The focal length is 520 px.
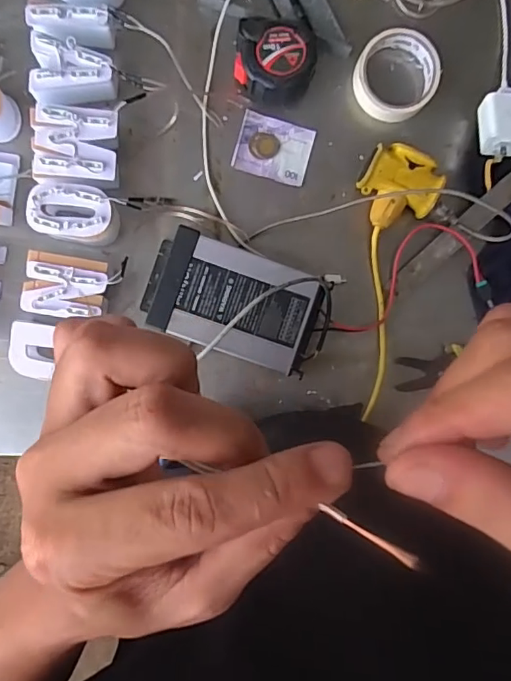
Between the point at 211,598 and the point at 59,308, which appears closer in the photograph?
the point at 211,598

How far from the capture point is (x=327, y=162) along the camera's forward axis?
0.609m

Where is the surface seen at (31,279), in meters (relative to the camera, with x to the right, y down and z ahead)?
(-0.234, -0.063, 0.526)

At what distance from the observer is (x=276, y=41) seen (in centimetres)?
56.3

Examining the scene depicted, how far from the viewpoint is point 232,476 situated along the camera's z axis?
5.45 inches

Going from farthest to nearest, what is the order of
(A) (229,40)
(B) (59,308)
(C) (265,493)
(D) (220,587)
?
(A) (229,40) → (B) (59,308) → (D) (220,587) → (C) (265,493)

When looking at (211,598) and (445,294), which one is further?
(445,294)

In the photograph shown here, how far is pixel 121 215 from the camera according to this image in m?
0.575

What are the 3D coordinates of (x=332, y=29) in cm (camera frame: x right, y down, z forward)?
(8.4, -34.9, 60.1)

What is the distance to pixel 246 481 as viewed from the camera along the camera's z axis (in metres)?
0.138

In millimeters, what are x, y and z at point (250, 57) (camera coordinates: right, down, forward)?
(-7, -302, 566)

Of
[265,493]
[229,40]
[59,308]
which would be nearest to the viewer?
[265,493]

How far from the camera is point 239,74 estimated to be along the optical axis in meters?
0.575

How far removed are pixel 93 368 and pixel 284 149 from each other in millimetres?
509

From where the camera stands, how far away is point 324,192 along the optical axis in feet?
1.985

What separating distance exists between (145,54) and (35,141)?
18.1cm

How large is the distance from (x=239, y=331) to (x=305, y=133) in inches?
9.60

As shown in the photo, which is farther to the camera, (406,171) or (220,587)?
(406,171)

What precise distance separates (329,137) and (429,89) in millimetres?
122

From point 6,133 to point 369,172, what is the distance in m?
0.402

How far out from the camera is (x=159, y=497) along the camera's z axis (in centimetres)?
13.4

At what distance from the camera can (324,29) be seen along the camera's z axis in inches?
23.65

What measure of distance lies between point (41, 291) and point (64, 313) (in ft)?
0.108
